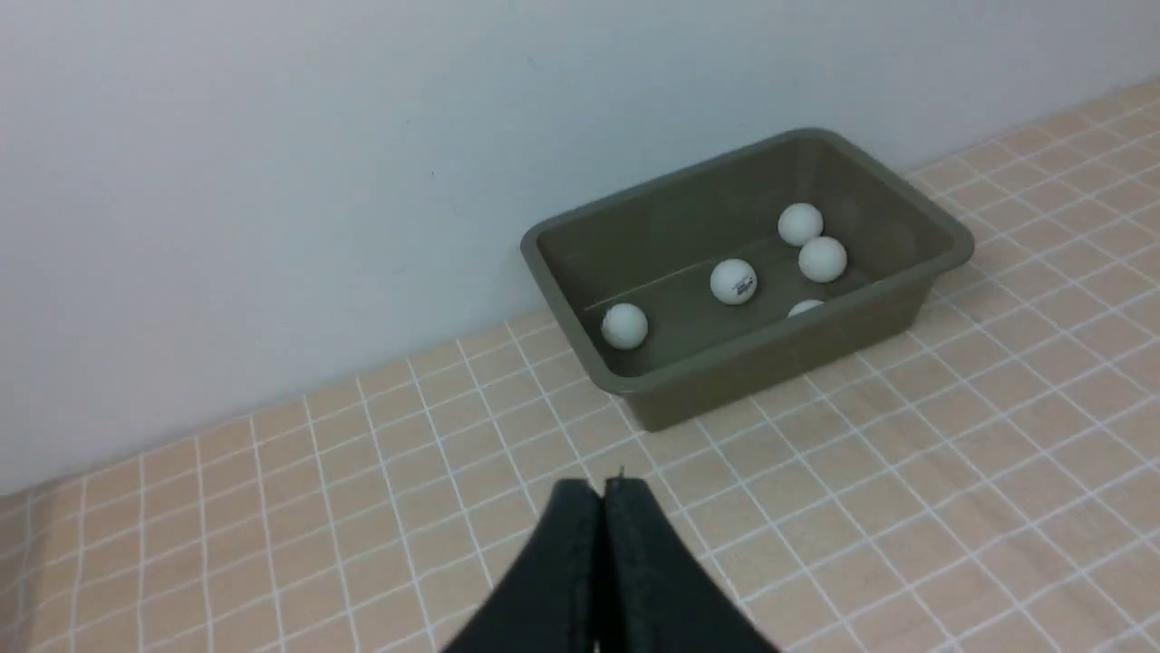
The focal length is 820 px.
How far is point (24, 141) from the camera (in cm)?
54.1
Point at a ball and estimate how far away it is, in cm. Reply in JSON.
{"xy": [735, 277], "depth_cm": 69.5}
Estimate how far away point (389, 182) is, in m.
0.65
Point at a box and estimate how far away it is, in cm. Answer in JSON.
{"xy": [634, 248], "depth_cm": 74.2}
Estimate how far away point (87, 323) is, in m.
0.64
